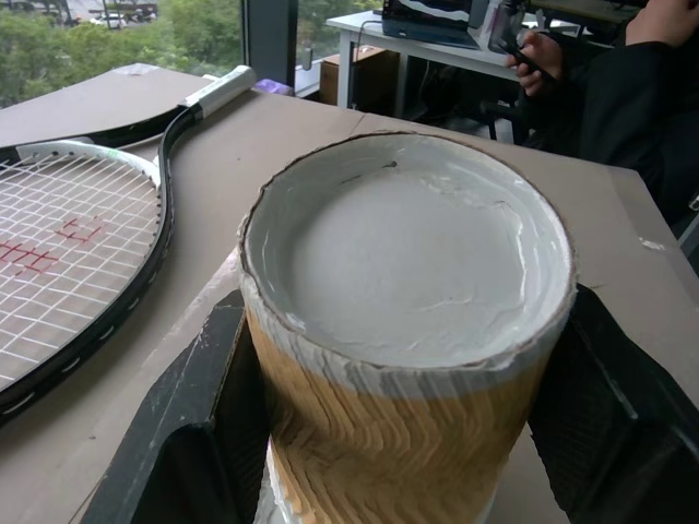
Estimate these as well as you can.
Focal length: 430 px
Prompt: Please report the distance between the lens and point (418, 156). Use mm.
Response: 82

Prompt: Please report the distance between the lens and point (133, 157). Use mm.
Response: 417

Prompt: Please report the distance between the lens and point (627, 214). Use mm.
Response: 475

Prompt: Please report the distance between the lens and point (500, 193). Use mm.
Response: 77

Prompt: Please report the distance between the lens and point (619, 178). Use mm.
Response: 567

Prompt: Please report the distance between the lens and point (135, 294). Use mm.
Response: 288

